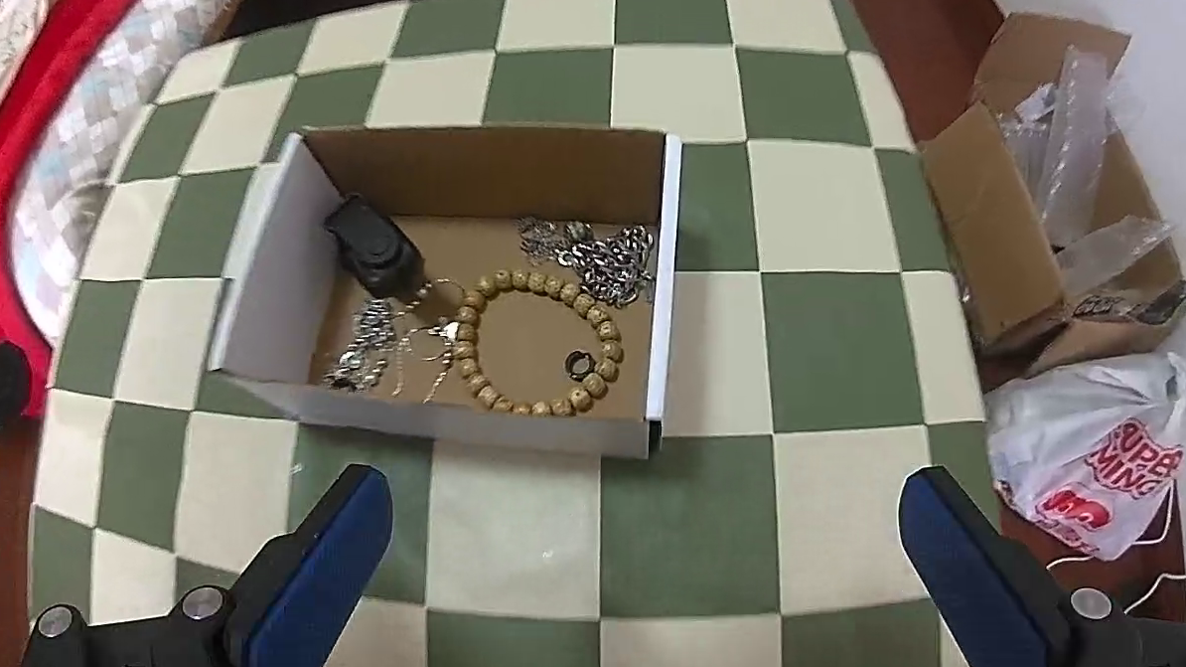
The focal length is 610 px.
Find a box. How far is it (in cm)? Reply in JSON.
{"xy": [458, 188], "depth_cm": 28.7}
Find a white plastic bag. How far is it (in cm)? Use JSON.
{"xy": [1087, 452], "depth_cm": 53.5}
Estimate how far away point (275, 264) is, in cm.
24.2
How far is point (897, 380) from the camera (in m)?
0.28
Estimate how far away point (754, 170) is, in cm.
32.6
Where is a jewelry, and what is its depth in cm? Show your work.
Position in the image: (601, 372)
Edge pixels: (457, 334), (622, 355)
Size in the image = sqrt((622 - 457)^2 + (355 - 334)^2) = 166 px
True size ≈ 7.9 cm
Depth = focal length * true size / size in the image = 610 * 7.9 / 166 = 29.0 cm
